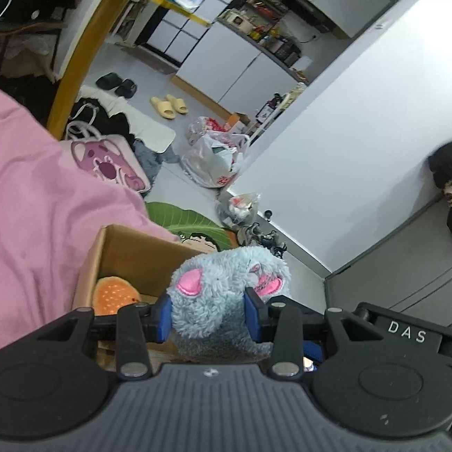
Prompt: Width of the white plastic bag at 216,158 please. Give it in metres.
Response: 0.260 metres

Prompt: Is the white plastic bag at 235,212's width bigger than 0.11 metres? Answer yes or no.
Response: Yes

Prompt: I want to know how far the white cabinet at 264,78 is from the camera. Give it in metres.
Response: 1.937 metres

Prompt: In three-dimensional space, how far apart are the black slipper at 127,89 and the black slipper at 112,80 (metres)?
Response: 0.124 metres

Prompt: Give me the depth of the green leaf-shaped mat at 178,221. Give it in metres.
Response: 1.087 metres

